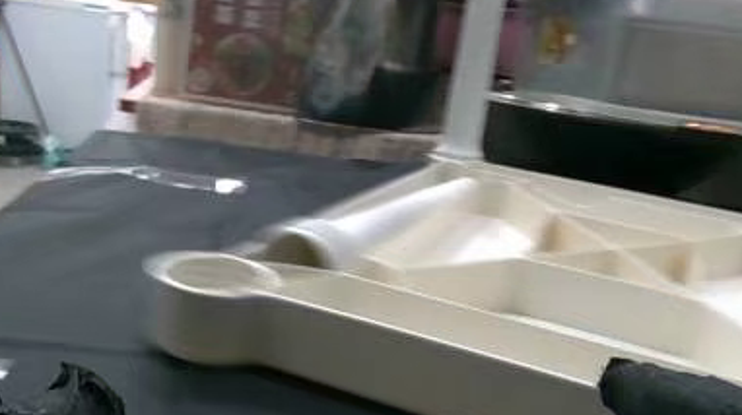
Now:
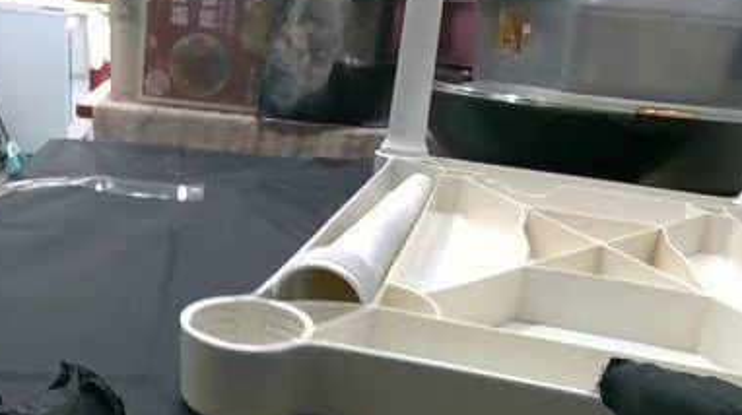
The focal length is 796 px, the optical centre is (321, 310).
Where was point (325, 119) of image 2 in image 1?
[363, 122]
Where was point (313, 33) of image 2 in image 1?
[356, 37]
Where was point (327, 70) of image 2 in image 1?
[368, 74]
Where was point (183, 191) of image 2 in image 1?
[225, 183]
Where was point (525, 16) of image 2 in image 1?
[569, 26]
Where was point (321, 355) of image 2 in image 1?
moved
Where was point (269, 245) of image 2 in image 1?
hidden
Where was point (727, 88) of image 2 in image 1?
out of view
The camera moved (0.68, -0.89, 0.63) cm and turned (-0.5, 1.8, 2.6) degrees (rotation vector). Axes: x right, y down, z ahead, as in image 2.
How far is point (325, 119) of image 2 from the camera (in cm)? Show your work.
Match in image 1: (363, 122)
Lens distortion: small
With the camera's turn undone = (363, 122) rotated by (0.5, -1.8, -2.6) degrees = (329, 114)
Parallax in y = 114 - 119 = -5 px, too small to triangulate
Depth: about 120.6 cm
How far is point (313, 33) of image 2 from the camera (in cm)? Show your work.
Match in image 1: (356, 37)
Lens distortion: small
With the camera's turn undone = (356, 37) rotated by (0.5, -1.8, -2.6) degrees = (318, 29)
Parallax in x = 318 - 313 = 5 px, too small to triangulate
Depth: about 117.0 cm
